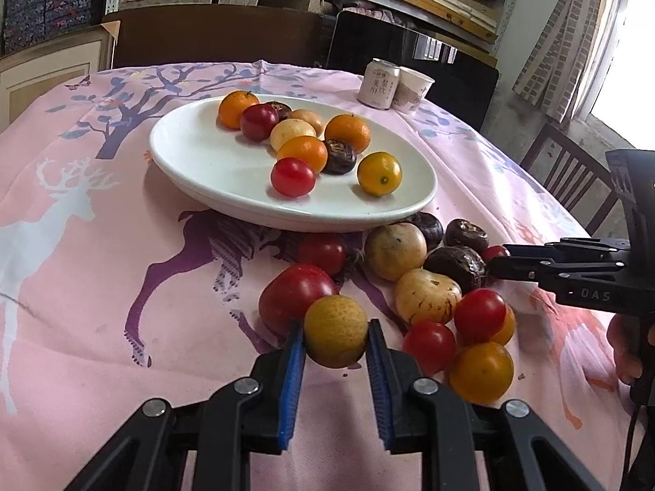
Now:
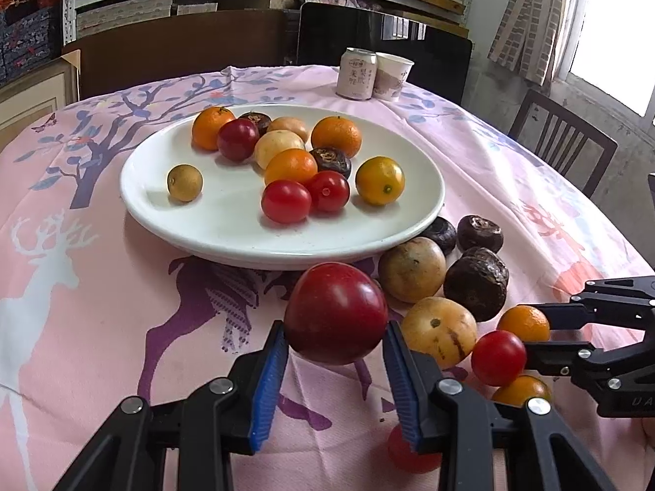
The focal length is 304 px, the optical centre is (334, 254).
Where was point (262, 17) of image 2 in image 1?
[298, 18]
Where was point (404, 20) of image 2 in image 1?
[437, 42]
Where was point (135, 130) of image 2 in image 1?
[166, 102]
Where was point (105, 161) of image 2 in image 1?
[134, 124]
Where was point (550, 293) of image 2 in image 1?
[526, 300]
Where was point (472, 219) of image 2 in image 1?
[461, 222]
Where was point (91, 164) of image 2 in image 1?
[121, 124]
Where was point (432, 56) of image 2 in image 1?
[459, 82]
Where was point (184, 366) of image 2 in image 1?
[176, 297]
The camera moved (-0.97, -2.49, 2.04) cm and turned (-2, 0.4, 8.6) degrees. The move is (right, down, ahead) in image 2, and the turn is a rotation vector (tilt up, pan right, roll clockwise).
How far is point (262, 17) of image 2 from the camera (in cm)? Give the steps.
In image 1: (298, 18)
Lens distortion: too large to triangulate
Depth ≈ 87.3 cm
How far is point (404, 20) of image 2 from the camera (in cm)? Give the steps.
In image 1: (437, 42)
Lens distortion: too large to triangulate
Depth ≈ 103.1 cm
